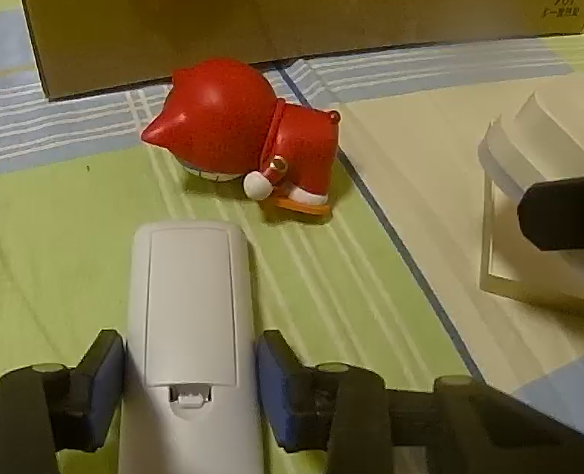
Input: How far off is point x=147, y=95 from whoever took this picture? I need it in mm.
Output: 245 mm
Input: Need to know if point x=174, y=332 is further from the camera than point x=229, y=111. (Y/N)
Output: N
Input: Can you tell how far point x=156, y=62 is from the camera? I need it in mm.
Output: 241 mm
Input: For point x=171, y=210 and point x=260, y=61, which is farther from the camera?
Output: Point x=260, y=61
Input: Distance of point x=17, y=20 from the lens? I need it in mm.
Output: 280 mm
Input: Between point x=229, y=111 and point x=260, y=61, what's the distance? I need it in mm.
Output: 85 mm
